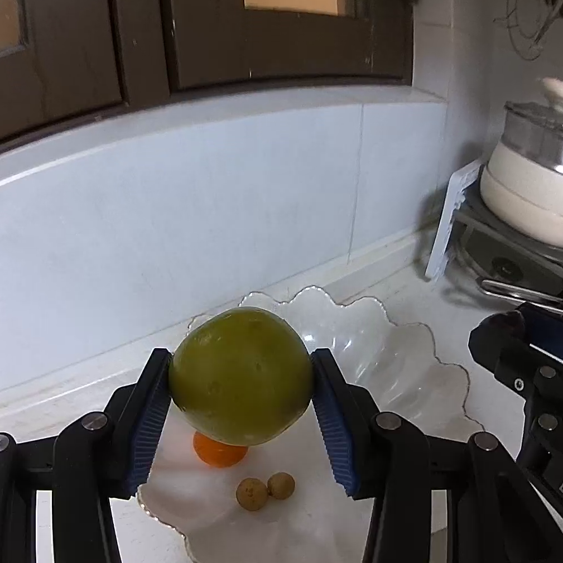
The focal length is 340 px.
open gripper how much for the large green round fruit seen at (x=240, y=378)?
4.4 cm
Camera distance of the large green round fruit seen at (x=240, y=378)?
9.3 cm
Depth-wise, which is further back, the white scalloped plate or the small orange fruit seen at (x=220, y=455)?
The white scalloped plate
